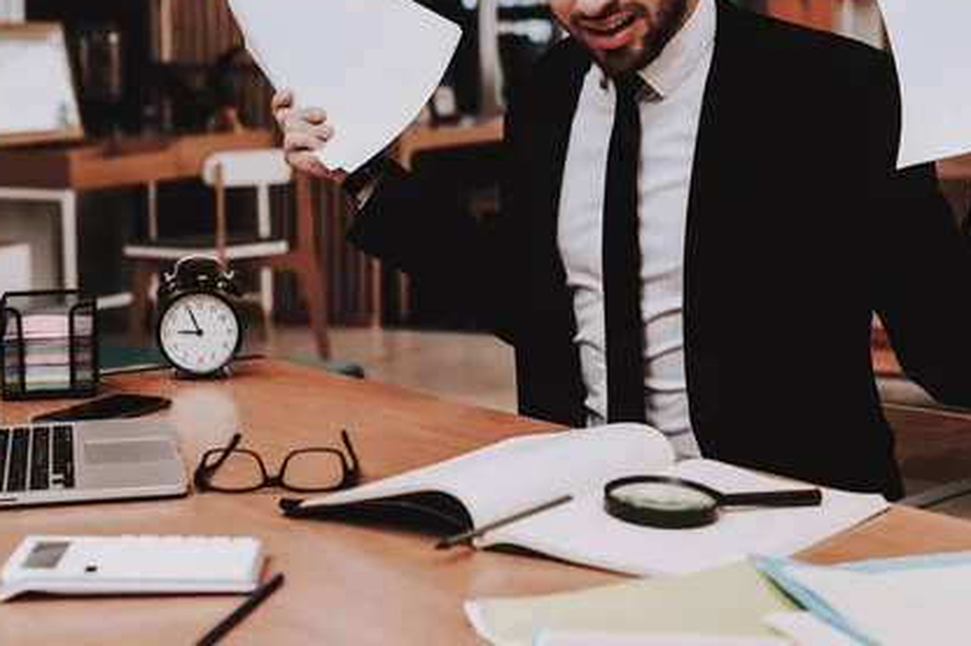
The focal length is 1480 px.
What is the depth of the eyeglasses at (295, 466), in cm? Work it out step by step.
Opposite edges: (195, 468), (360, 462)
Real size across the line of sight ≈ 17.1 cm
Apparent size = sqrt((360 - 195)^2 + (468 - 462)^2) = 165 px
Depth = focal length * real size / apparent size = 1480 * 17.1 / 165 = 153.4 cm
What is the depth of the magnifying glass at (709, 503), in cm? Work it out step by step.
Opposite edges: (604, 486), (821, 505)
Real size across the line of sight ≈ 19.0 cm
Apparent size = sqrt((821 - 604)^2 + (505 - 486)^2) = 218 px
Depth = focal length * real size / apparent size = 1480 * 19.0 / 218 = 129.0 cm
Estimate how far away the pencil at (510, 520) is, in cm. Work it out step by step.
Opposite edges: (435, 548), (572, 499)
Real size across the line of sight ≈ 12.4 cm
Apparent size = sqrt((572 - 435)^2 + (548 - 499)^2) = 145 px
Depth = focal length * real size / apparent size = 1480 * 12.4 / 145 = 126.6 cm
